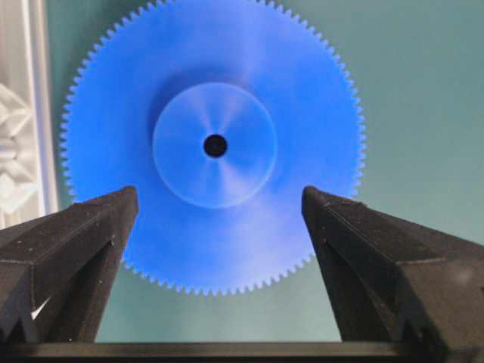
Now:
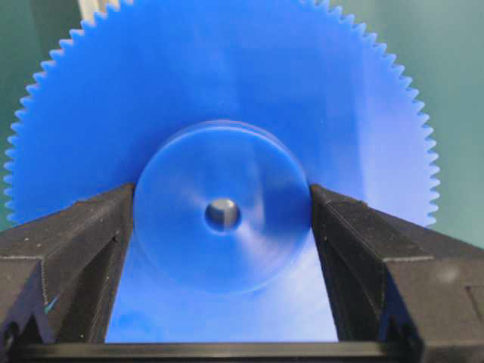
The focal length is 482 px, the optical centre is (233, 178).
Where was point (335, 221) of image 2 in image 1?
on the gripper
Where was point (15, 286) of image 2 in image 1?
on the gripper
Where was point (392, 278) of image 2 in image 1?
on the gripper
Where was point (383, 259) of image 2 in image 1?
on the gripper
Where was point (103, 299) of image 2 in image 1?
on the gripper
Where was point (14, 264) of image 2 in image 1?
on the gripper
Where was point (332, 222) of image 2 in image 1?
on the gripper
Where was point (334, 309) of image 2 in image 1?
on the gripper
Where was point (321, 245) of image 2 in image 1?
on the gripper
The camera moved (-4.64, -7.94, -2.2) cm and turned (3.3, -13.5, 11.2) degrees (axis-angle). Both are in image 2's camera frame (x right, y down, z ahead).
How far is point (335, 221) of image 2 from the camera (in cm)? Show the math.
Match in image 1: it moves with the camera, so can't triangulate
Estimated depth ≈ 12.8 cm
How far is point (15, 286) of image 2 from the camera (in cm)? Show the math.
Match in image 1: it moves with the camera, so can't triangulate
Estimated depth ≈ 9.1 cm
